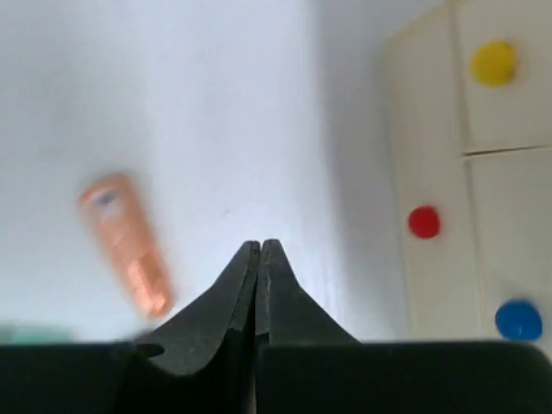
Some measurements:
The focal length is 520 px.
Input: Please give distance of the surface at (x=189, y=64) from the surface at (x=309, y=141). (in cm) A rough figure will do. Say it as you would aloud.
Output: Nine centimetres.
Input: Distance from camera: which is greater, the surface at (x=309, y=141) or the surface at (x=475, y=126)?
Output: The surface at (x=309, y=141).
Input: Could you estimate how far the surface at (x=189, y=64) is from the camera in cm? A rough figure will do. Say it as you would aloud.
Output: Thirty-one centimetres.
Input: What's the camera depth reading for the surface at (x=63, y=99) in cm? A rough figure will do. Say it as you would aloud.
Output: Twenty-nine centimetres.
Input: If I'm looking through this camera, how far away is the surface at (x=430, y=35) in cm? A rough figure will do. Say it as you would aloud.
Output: Twenty-eight centimetres.
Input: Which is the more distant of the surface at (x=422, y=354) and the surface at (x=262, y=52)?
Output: The surface at (x=262, y=52).
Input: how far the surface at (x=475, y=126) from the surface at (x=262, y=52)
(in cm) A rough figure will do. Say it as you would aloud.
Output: Fourteen centimetres.
